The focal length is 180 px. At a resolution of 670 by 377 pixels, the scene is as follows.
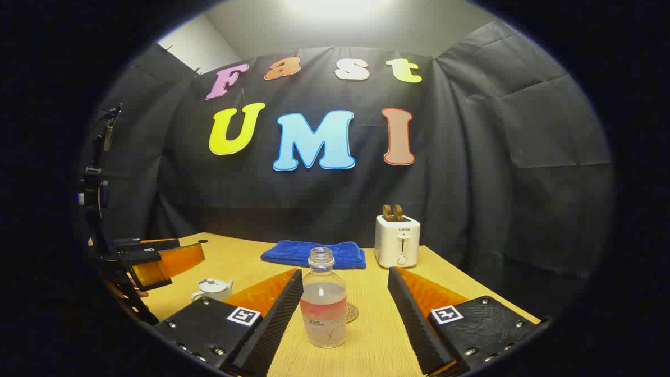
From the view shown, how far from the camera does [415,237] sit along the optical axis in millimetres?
461

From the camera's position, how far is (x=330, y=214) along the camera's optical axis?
0.69m

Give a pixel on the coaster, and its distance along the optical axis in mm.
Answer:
[352, 312], 259 mm

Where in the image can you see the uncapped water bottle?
(324, 314)

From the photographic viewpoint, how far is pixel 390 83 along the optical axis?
739 mm

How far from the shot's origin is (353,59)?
787 mm

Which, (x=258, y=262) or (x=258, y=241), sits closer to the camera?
(x=258, y=262)

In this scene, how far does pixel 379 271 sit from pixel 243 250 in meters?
0.49

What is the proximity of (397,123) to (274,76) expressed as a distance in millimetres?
757

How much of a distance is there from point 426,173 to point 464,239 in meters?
0.38

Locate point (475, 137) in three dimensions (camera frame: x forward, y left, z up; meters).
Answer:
(0.572, -0.599, 0.259)

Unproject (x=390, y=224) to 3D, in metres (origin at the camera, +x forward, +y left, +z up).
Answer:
(0.488, -0.158, -0.117)

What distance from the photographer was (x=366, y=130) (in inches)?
27.92

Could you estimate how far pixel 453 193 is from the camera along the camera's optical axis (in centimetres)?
63.3

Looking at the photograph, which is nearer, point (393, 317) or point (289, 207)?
point (393, 317)

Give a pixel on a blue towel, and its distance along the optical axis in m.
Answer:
(299,252), 0.533 m

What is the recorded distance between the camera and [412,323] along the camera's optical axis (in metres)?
0.07

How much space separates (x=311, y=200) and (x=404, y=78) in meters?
0.86

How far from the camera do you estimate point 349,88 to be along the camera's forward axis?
74.7cm
